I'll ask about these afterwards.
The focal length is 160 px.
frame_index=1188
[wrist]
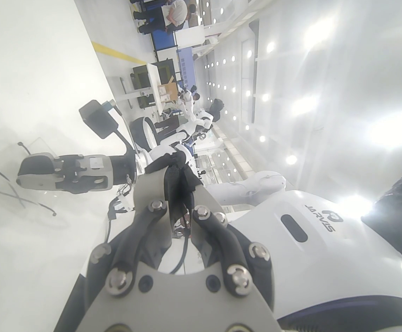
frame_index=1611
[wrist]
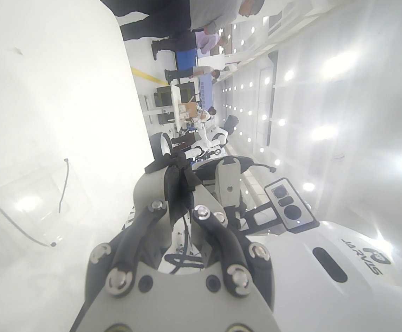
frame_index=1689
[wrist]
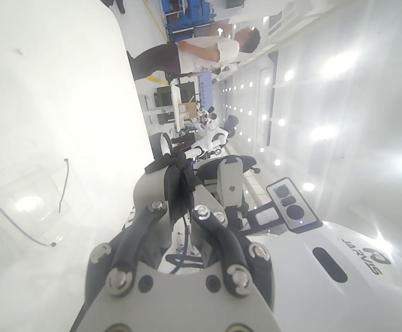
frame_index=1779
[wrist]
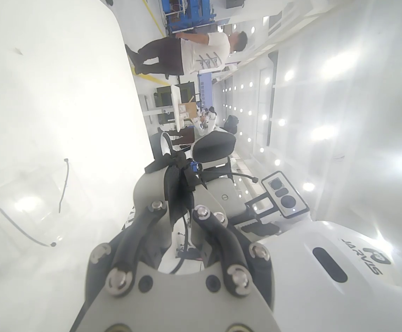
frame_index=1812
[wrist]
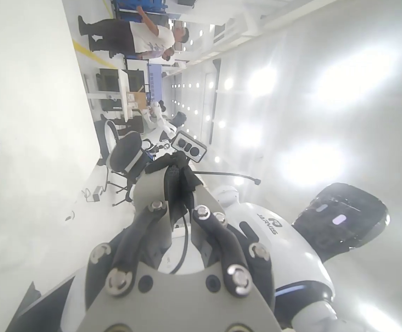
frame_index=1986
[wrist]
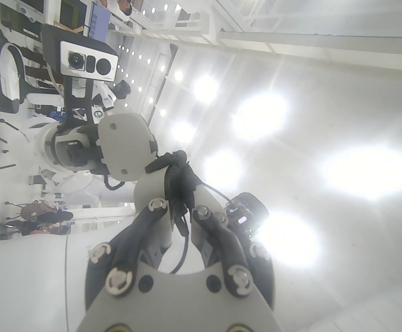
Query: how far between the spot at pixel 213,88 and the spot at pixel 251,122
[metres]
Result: 1.56 m.
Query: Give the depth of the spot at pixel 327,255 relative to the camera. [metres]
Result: 3.40 m.
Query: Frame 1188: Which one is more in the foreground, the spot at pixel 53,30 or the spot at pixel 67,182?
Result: The spot at pixel 67,182.
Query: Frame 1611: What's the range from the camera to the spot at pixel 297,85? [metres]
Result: 4.26 m.
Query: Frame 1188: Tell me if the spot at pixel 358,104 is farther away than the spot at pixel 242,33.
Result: No.
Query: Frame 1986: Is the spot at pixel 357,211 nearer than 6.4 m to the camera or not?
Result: Yes.
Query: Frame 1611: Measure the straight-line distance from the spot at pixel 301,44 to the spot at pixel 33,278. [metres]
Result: 5.53 m.
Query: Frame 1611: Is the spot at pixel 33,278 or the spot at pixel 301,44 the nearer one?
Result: The spot at pixel 33,278.
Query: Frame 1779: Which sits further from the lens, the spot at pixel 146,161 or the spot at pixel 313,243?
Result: The spot at pixel 146,161.
